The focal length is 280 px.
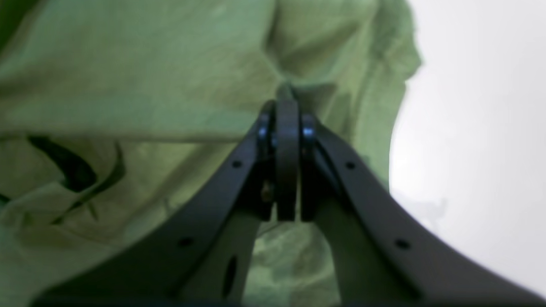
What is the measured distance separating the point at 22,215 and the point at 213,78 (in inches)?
6.47

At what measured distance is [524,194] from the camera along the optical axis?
0.178 metres

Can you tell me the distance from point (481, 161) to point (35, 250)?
0.307 m

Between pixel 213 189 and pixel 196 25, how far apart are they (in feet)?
0.326

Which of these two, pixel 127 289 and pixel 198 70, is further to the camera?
pixel 198 70

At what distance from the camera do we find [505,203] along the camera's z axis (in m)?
0.182

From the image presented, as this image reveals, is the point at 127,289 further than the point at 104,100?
No

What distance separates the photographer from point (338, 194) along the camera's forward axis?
0.077 metres

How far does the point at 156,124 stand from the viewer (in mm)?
156

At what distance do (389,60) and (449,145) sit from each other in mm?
72

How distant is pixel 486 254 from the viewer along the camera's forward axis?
0.198 meters

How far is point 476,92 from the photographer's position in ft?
0.518

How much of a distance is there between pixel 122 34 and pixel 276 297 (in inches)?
7.00

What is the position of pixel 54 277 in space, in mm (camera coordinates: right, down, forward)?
(-152, 86, 206)

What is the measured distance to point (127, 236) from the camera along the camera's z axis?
7.34 inches

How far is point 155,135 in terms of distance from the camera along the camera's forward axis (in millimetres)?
158

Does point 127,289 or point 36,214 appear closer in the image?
point 127,289

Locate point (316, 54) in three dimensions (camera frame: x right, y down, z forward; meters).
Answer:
(0.023, -0.051, 0.141)

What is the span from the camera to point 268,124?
99 mm

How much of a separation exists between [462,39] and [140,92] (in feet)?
0.597

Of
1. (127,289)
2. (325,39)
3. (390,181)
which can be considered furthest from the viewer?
(390,181)

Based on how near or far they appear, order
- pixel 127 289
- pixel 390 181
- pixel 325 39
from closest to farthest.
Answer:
pixel 127 289 < pixel 325 39 < pixel 390 181

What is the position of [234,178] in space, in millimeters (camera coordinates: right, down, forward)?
(-11, 7, 80)
